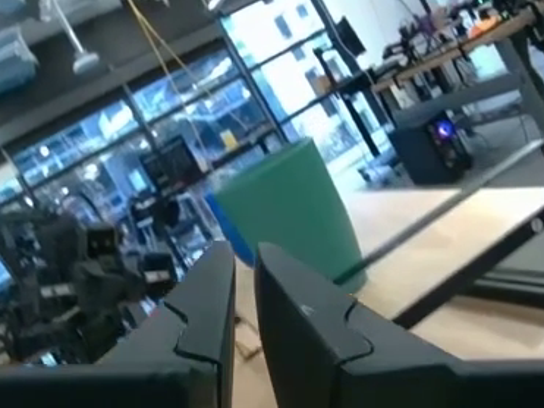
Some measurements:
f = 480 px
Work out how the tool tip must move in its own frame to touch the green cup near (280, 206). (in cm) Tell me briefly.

Shift 3.3 cm right, 6.2 cm down and 17.3 cm forward.

